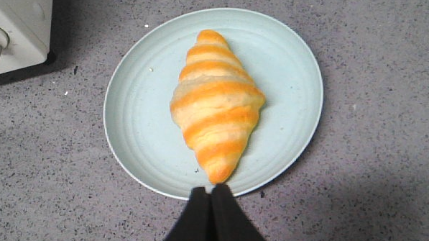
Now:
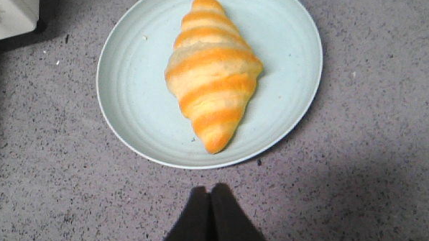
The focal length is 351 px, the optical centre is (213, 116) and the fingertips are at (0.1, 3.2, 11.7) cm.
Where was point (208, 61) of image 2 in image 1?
[212, 94]
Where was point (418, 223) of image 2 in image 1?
out of view
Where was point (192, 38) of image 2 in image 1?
[197, 71]
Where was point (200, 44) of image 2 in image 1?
[205, 78]
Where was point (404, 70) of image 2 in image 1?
[403, 103]
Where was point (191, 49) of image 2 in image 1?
[196, 82]
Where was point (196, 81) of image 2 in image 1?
[200, 113]
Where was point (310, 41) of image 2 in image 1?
[311, 74]
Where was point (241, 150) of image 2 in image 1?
[244, 182]
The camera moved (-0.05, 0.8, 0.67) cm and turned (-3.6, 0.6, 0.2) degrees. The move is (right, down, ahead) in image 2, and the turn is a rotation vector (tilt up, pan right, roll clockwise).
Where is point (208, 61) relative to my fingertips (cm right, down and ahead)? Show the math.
Match in image 1: (212, 94)
Lens distortion: small
Corrected for the turn = (212, 94) rotated by (3.6, -0.6, -0.2) degrees = (208, 72)
Disparity in y = 72 − 61 = 11 px
Pixels from centre = 72 − 116 = -44 px
Depth = (focal length × move down − pixels from centre × move ahead) / disparity = (351 × 0.8 − (-44) × 0.67) / 11 = (280.8 − (-29.48)) / 11 = 310.28 / 11 = 28.2 cm
Right of the camera = (x − centre x) × depth / focal length = (208 − 213) × 28.2 / 351 = -0.4 cm
Down from the camera = (y − centre y) × depth / focal length = (61 − 116) × 28.2 / 351 = -4.4 cm
From the fingertips = (right, down, depth) − fingertips = (-0.4, -4.4, 28.2) − (0.1, 3.2, 11.7) = (-0.5, -7.6, 16.5) cm
Between the fingers? no
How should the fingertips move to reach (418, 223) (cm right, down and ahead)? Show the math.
Match in image 1: out of view, so can't triangulate
Estimated depth ≈ 25.2 cm
Right of the camera = (x − centre x) × depth / focal length = (418 − 213) × 25.2 / 351 = 14.7 cm
Down from the camera = (y − centre y) × depth / focal length = (223 − 116) × 25.2 / 351 = 7.7 cm
From the fingertips = (right, down, depth) − fingertips = (14.7, 7.7, 25.2) − (0.1, 3.2, 11.7) = (14.6, 4.5, 13.5) cm
Between the fingers? no
